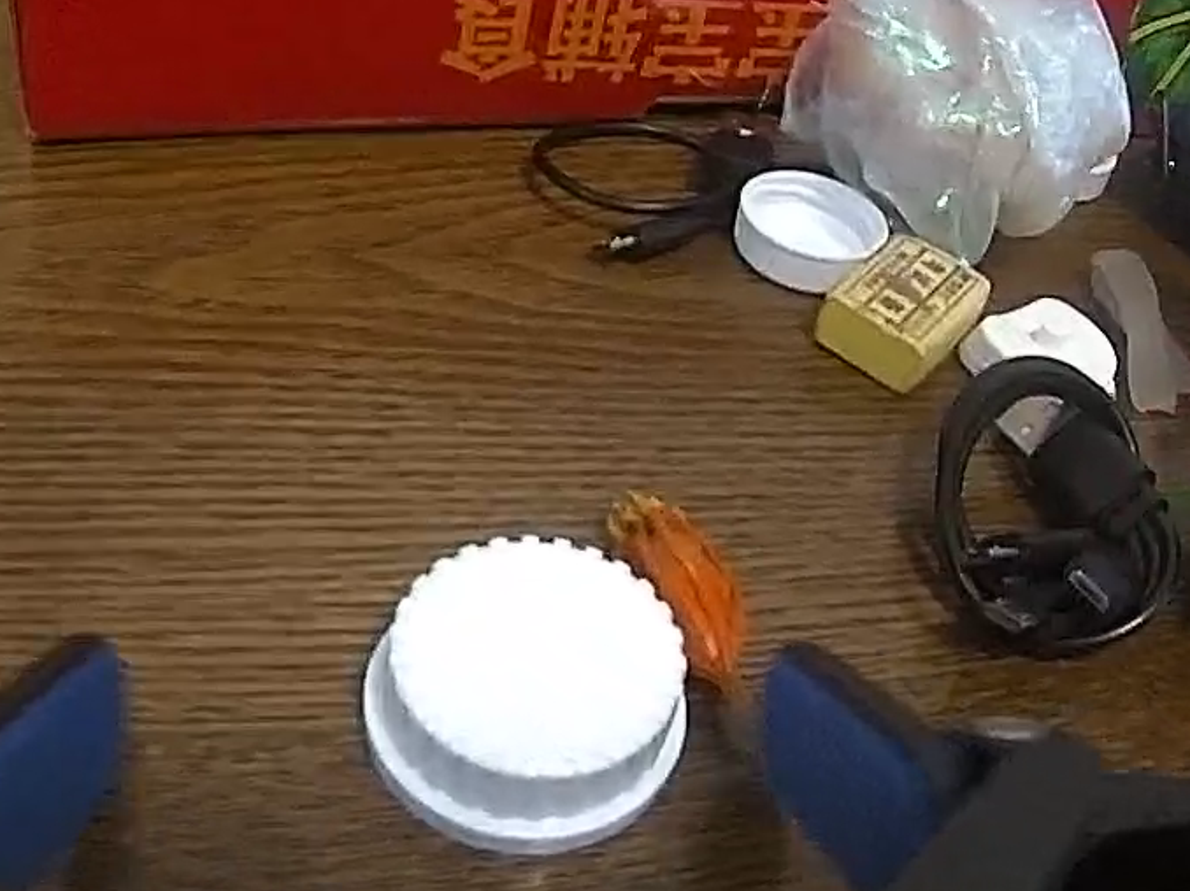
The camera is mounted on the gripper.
- If the photo were flipped upside down, which of the white ribbed bottle cap at [527, 716] or the orange wrapper at [685, 576] would end up nearer the top edge?
- The white ribbed bottle cap.
- Spin the picture a full turn in its own plane. Which side of the white lid at [808, 225] is the white ribbed bottle cap at [527, 716] on then, right or left?
- Left.
- Suppose a calibration error shifted a marker from the yellow block at [904, 313] to the orange wrapper at [685, 576]. In which direction is the shift, left or right?
- Left.
- Which of the two gets the smaller horizontal pixel coordinate, the yellow block at [904, 313] or the white ribbed bottle cap at [527, 716]?
- The white ribbed bottle cap.
- Switching sharp focus from the white lid at [808, 225] to the white ribbed bottle cap at [527, 716], should the focus distance move nearer or farther?
- Nearer.
- To crop the yellow block at [904, 313] out of the photo while keeping the orange wrapper at [685, 576], which edge should you trim from: bottom or top?
- Top.
